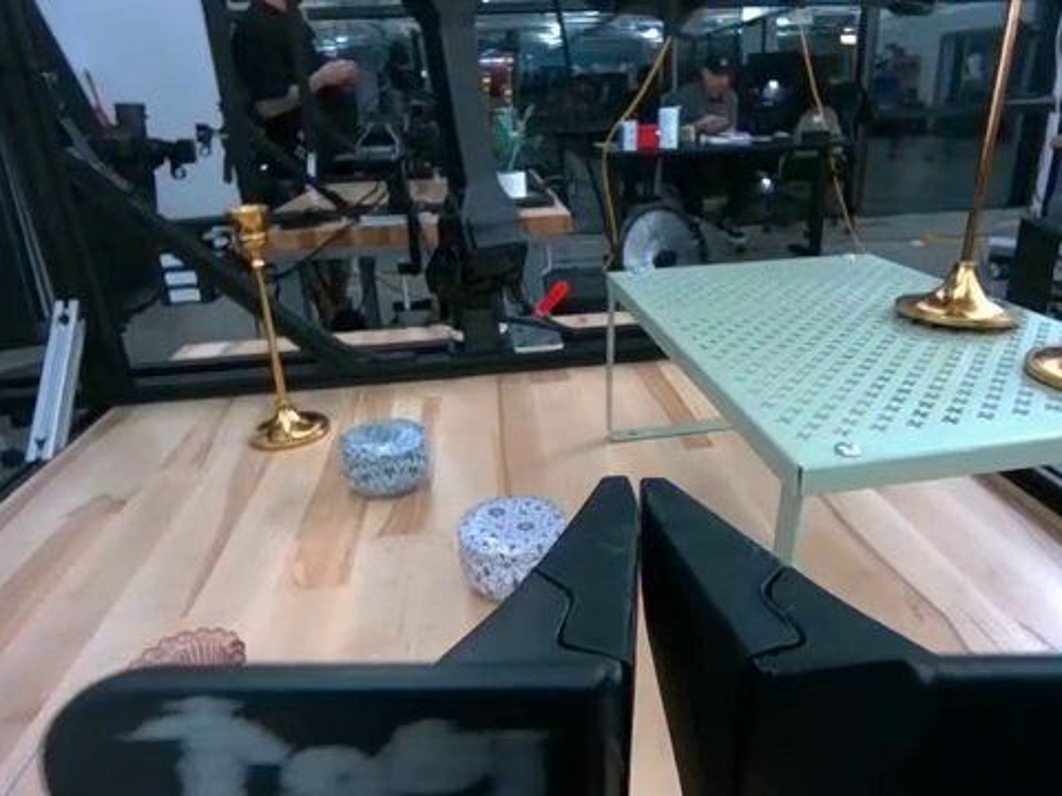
- How wide is the blue patterned holder @ [386, 445] from the gripper's point of view in cm? Roughly is fine. Digits only.
= 6
- Which lies at a shorter distance from the camera: the blue patterned holder @ [386, 445] or the slender gold candlestick @ [290, 430]?
= blue patterned holder
- The slender gold candlestick @ [290, 430] and the blue patterned holder @ [386, 445]: distance in cm? Roughly is fine. Digits only.
= 15
